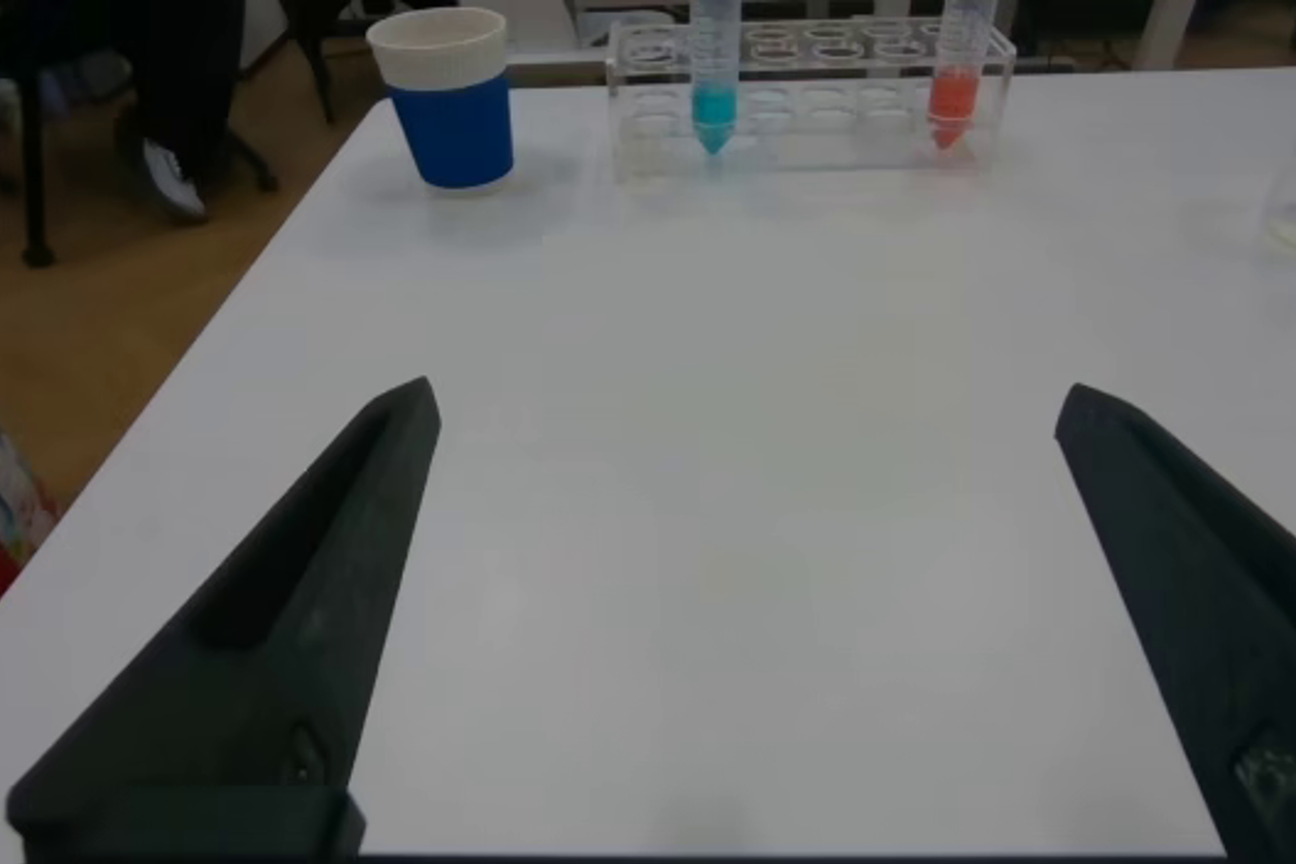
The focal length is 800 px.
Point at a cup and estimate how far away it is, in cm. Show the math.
Position in the image: (440, 47)
Edges: (395, 106), (505, 95)
Span in pixels = √((505 - 395)² + (106 - 95)²) = 111 px
Real span ≈ 6.1 cm
Depth = focal length · real span / span in pixels = 800 · 6.1 / 111 = 44.0 cm
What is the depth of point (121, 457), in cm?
32.7
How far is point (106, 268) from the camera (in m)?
1.843
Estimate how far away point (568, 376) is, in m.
0.358
